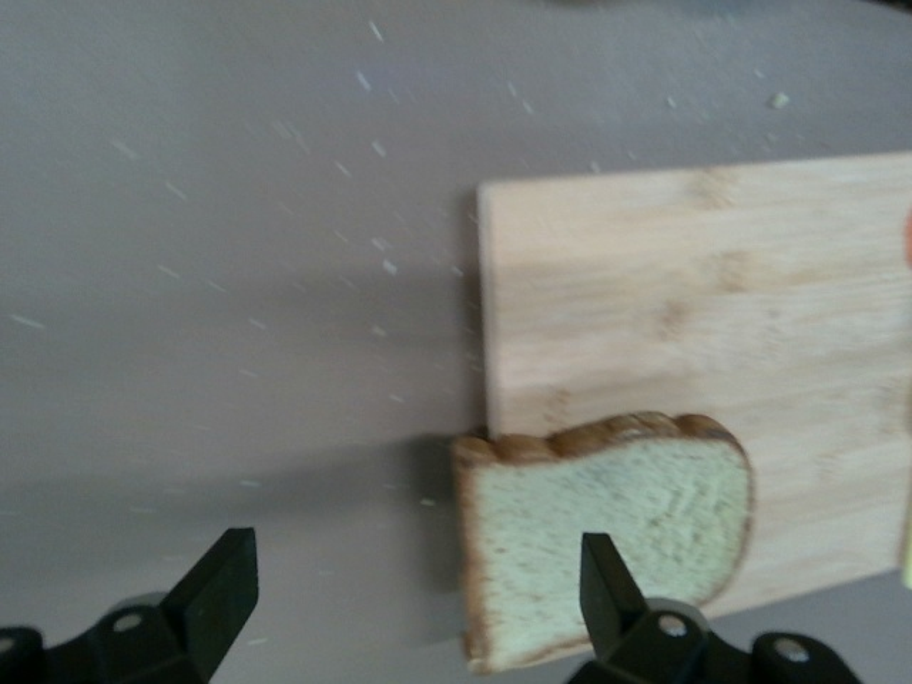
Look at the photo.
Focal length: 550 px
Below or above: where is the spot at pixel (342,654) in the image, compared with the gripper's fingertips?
In the image, the spot at pixel (342,654) is below the gripper's fingertips.
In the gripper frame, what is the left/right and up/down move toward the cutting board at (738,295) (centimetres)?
Go 13.8 cm right and 7.1 cm up.
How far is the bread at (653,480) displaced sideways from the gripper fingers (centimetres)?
9.7 cm right, approximately.
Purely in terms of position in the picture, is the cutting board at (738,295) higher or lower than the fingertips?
In the picture, the cutting board at (738,295) appears higher than the fingertips.
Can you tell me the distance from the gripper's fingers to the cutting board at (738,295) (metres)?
I estimate 0.180 m.
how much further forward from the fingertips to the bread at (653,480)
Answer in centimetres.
It's 7.8 cm.
